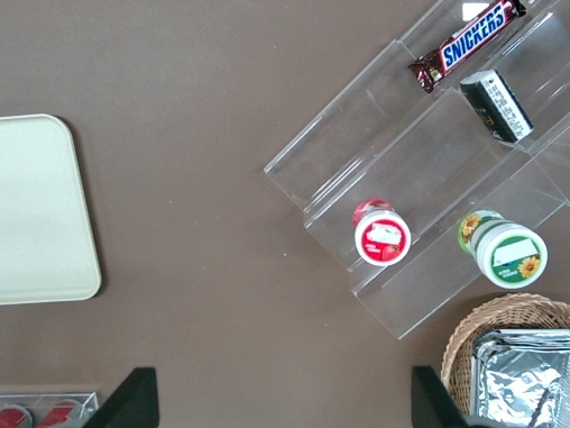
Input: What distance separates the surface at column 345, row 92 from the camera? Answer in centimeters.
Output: Estimated at 54.7 cm.
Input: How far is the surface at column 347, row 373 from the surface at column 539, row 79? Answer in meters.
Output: They're about 0.465 m apart.
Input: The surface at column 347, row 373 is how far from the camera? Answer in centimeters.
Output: About 64.2 cm.
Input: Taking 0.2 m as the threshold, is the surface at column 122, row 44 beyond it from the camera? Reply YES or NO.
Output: YES
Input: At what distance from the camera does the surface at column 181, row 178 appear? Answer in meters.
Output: Looks like 0.597 m.
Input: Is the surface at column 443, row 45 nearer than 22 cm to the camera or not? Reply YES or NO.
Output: NO
